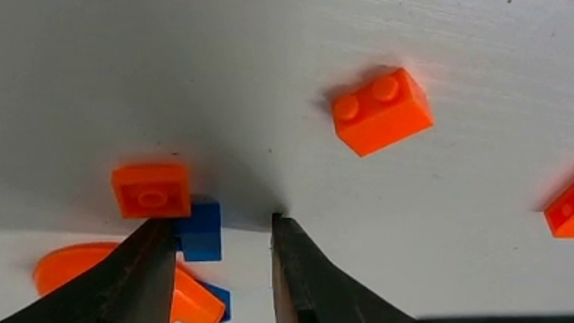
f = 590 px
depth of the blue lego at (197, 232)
13.8cm
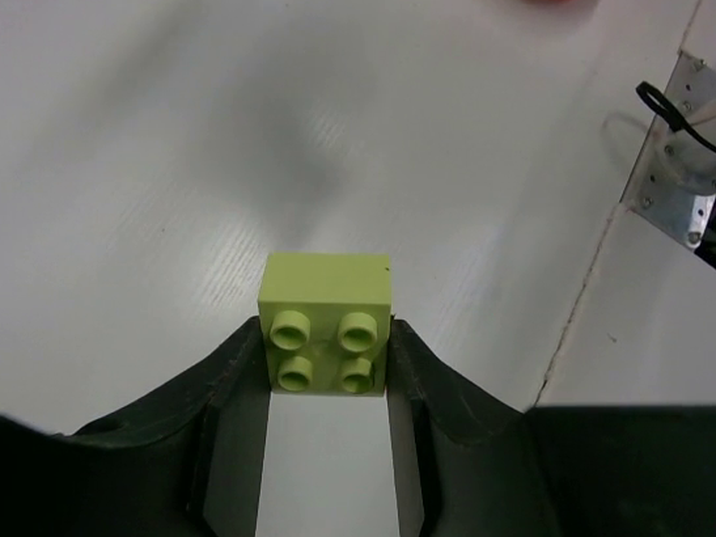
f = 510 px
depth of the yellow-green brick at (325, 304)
12.0cm
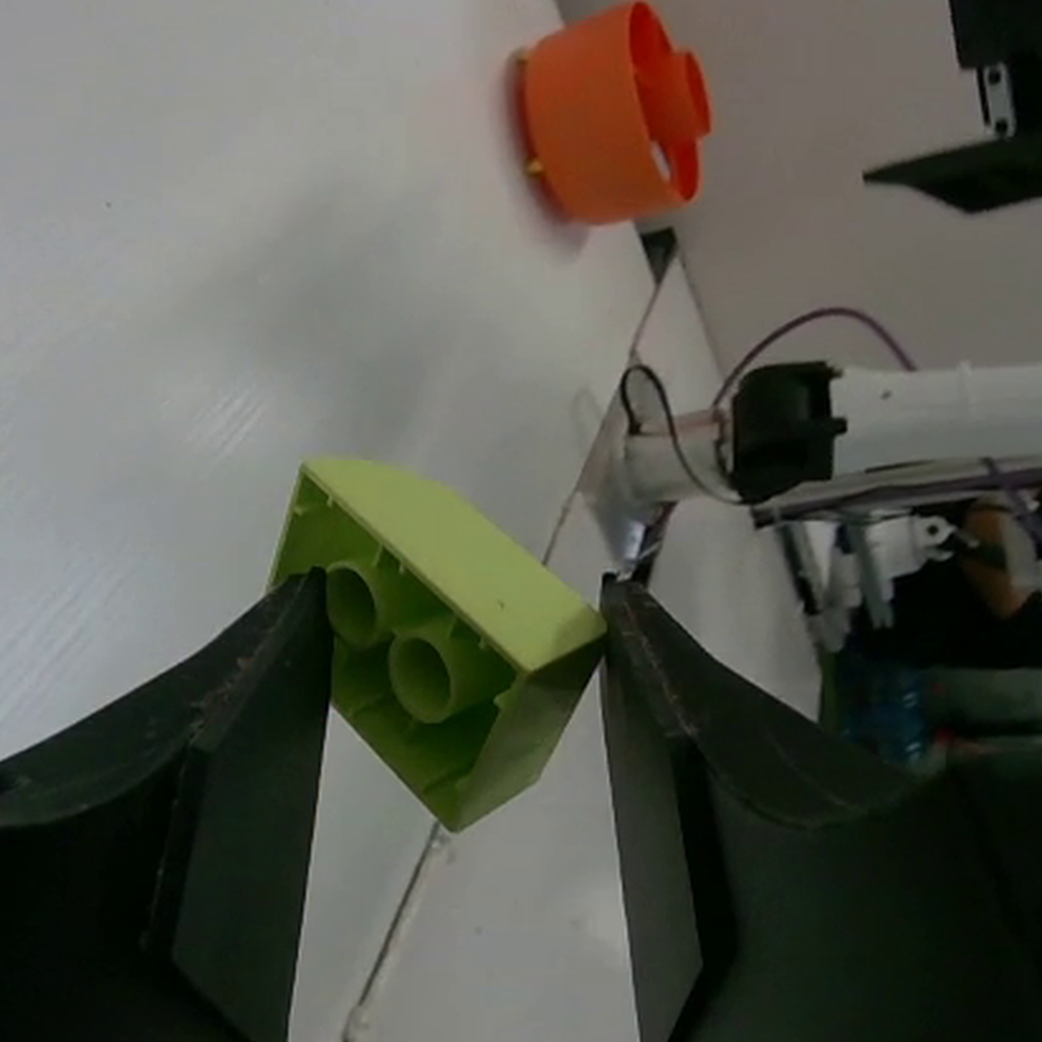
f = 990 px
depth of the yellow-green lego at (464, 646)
13.3cm
